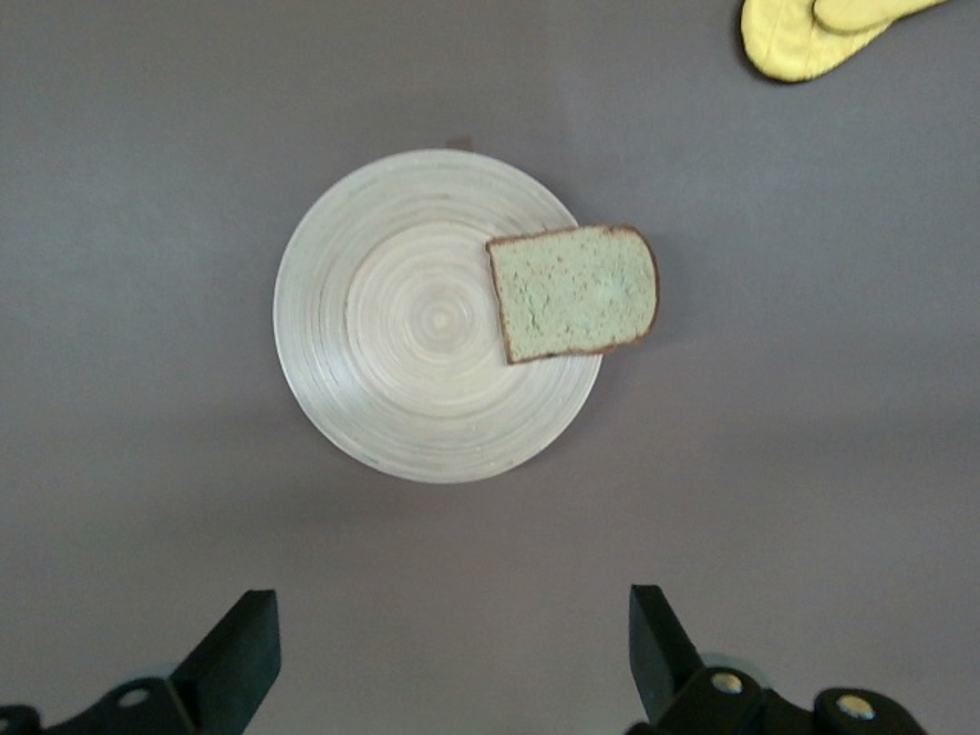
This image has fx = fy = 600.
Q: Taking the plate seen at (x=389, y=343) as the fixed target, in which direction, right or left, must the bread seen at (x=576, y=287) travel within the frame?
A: left
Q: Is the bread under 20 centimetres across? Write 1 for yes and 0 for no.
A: 1
